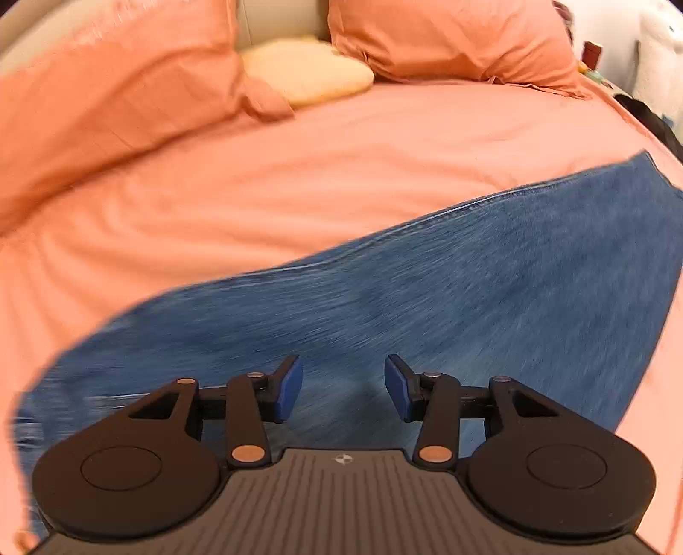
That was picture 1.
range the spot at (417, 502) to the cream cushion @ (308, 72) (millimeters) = 539
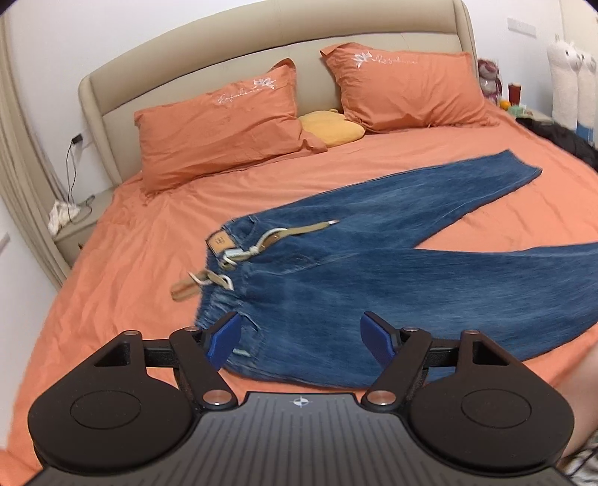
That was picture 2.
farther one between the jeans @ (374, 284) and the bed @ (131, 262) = bed
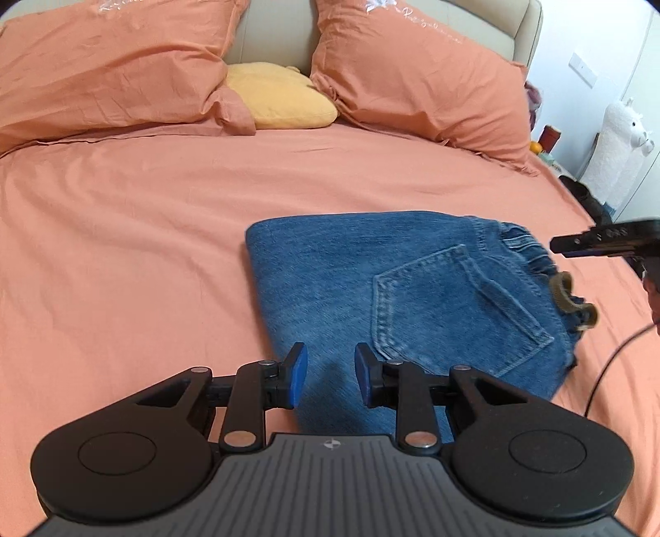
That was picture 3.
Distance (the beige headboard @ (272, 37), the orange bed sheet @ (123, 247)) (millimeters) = 597
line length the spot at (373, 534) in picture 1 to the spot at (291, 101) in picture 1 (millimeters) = 494
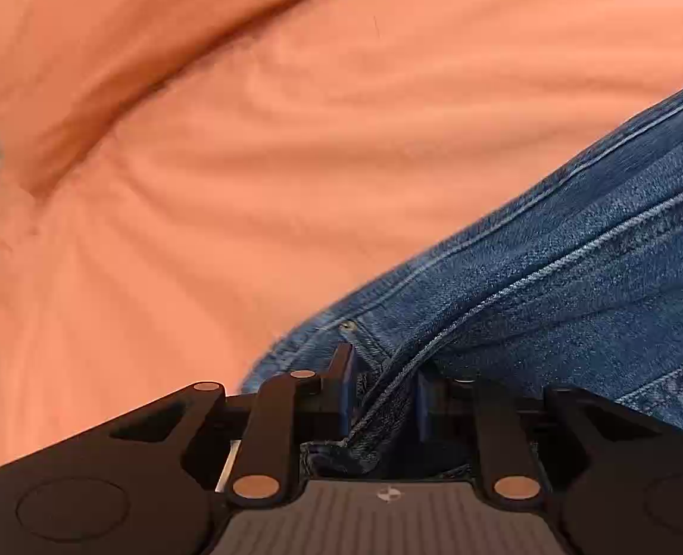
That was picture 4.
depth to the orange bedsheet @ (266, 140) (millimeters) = 311
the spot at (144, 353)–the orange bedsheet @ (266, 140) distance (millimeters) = 175
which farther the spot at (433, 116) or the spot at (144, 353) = spot at (144, 353)
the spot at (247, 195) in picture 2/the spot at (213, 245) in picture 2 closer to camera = spot at (213, 245) in picture 2
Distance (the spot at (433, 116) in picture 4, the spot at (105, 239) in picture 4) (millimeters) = 311
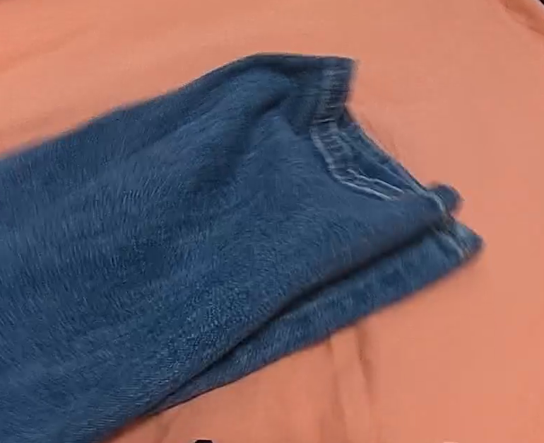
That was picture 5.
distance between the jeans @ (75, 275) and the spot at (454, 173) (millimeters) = 209
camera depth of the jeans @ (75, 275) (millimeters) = 226
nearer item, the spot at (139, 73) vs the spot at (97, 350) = spot at (97, 350)
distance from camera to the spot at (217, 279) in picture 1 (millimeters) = 263
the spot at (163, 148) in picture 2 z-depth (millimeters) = 877
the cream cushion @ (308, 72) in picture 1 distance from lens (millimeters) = 422
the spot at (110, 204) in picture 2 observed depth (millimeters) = 987
